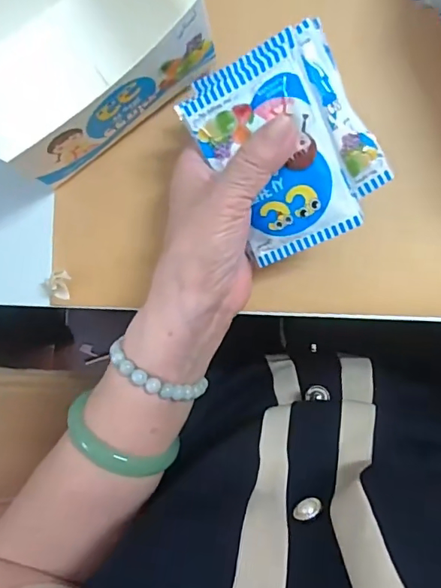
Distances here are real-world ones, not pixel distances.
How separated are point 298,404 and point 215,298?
12.8cm

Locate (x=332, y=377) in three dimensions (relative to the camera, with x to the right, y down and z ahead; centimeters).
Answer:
(9.2, 6.9, 40.4)

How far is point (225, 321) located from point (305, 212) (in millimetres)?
79

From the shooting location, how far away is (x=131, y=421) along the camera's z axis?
29.1 cm

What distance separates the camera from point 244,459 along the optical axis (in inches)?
12.52

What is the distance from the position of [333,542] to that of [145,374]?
134 mm

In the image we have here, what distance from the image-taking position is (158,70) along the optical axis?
0.28 meters

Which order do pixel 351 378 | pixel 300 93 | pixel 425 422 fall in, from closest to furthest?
pixel 300 93 → pixel 425 422 → pixel 351 378

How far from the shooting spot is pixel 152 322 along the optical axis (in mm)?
279

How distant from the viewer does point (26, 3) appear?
0.31 metres

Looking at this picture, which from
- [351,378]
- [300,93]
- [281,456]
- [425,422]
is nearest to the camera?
[300,93]

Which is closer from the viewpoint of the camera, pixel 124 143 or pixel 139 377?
pixel 139 377

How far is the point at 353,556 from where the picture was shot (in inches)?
9.10

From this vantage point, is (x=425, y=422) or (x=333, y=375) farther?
(x=333, y=375)

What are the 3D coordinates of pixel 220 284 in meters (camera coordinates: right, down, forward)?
(0.000, -0.005, 0.273)

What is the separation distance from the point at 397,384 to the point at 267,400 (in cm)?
11.8

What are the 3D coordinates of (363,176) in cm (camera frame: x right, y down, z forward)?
(8.5, -7.0, 29.2)

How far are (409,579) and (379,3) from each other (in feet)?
1.14

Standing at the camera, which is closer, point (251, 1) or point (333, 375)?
point (251, 1)

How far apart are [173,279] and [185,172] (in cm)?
6.6

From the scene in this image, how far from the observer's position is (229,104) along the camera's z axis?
0.892 ft

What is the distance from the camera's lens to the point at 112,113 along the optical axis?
288mm

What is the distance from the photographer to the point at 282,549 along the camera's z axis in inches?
9.51
